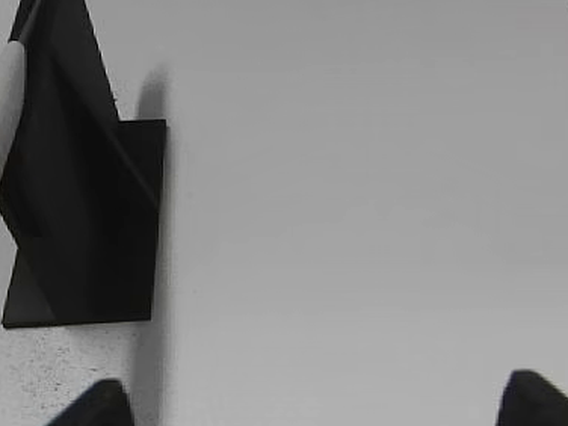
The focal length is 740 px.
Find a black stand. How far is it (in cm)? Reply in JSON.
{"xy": [79, 189], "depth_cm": 37.7}
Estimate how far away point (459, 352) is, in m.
0.387
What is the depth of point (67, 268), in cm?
36.2
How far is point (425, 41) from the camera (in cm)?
53.8
